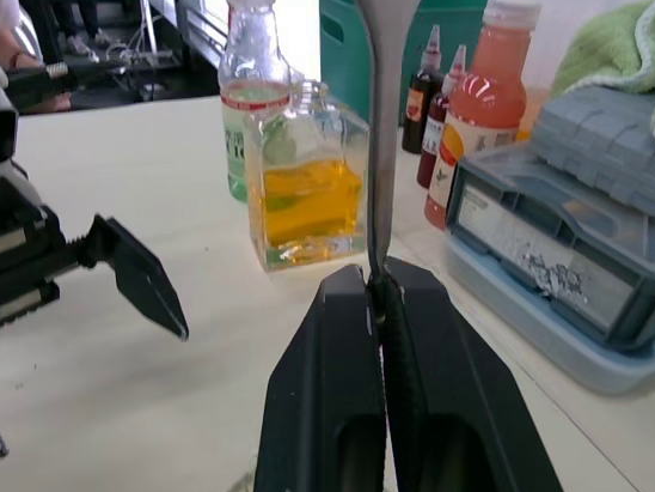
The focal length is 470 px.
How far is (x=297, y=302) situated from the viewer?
358 millimetres

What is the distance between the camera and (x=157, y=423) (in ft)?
0.88

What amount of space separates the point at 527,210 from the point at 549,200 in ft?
0.06

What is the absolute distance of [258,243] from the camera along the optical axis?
1.249 feet

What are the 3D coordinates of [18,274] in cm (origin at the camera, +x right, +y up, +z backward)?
(-12.9, -1.2, -19.4)

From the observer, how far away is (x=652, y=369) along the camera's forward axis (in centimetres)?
28.5

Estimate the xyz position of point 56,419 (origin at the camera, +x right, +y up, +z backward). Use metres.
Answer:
(-0.154, -0.098, -0.264)

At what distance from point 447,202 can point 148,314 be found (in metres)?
0.26

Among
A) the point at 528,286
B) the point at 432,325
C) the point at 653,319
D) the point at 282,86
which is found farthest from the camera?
the point at 282,86

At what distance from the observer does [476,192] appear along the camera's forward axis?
35.6 cm

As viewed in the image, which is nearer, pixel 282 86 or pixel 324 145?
pixel 324 145

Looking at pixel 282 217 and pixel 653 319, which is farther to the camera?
pixel 282 217

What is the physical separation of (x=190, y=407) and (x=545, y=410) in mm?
218

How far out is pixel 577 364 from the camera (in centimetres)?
30.1

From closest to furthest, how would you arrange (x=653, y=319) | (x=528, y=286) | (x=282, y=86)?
(x=653, y=319), (x=528, y=286), (x=282, y=86)

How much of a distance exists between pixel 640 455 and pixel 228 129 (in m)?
0.39

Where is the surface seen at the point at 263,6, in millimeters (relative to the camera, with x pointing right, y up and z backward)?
(-51, 191, -373)

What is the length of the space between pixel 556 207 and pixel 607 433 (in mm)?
140

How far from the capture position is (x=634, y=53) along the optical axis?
34.7cm

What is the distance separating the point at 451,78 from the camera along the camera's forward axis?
1.472ft

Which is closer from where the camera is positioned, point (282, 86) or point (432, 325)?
point (432, 325)

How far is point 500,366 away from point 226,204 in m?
0.41

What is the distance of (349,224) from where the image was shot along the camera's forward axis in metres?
0.38
